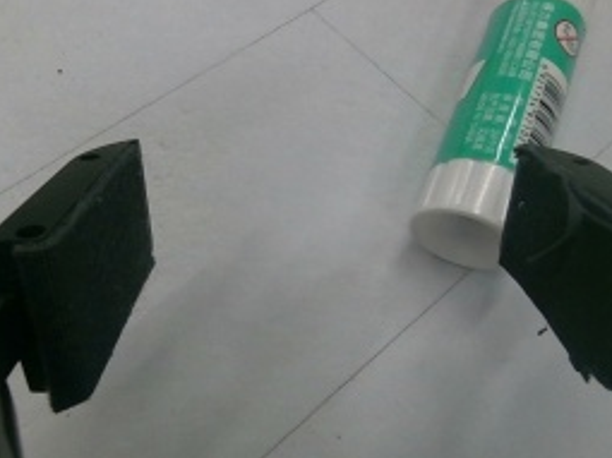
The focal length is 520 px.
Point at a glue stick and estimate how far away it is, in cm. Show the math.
Position in the image: (507, 116)
Opposite edges: (467, 82), (557, 117)
Span in pixels = sqrt((557 - 467)^2 + (117 - 82)^2) = 97 px
True span: about 2.2 cm
Depth = focal length * true span / span in pixels = 520 * 2.2 / 97 = 11.8 cm
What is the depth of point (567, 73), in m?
0.126
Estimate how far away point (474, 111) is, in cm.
12.0
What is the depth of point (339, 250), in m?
0.129
